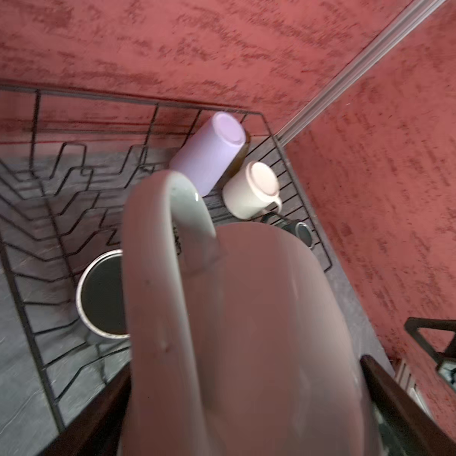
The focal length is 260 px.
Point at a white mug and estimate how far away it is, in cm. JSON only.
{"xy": [252, 187], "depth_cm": 45.3}
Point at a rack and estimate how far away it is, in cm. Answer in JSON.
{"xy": [110, 129], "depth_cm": 41.6}
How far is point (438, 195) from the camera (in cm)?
61.2
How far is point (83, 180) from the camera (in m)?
0.381
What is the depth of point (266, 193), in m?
0.468
